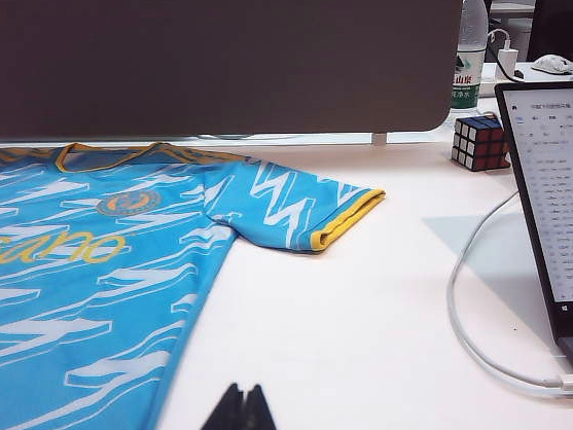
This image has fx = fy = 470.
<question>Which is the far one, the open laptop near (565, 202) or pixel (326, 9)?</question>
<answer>pixel (326, 9)</answer>
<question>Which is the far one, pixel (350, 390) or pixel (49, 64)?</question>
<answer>pixel (49, 64)</answer>
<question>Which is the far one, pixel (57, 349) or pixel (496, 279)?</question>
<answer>pixel (496, 279)</answer>
